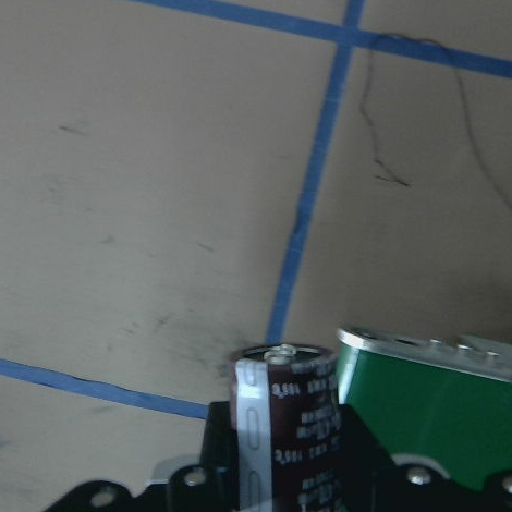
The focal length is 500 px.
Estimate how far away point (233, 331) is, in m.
0.314
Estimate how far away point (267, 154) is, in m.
0.302
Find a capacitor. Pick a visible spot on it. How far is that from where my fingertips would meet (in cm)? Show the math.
Where the fingertips would meet: pixel (281, 433), depth: about 16.0 cm
Capacitor: pixel (284, 400), depth: about 12.5 cm
Ahead = object depth - fingertip depth = 12.5 - 16.0 = -3.5 cm
Right of the fingertips: about -0.2 cm
Down from the fingertips: about -2.1 cm
Total distance = sqrt(ahead^2 + right^2 + down^2) = sqrt((-3.5)^2 + (-0.2)^2 + (-2.1)^2) = 4.1 cm
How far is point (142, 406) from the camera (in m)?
0.321
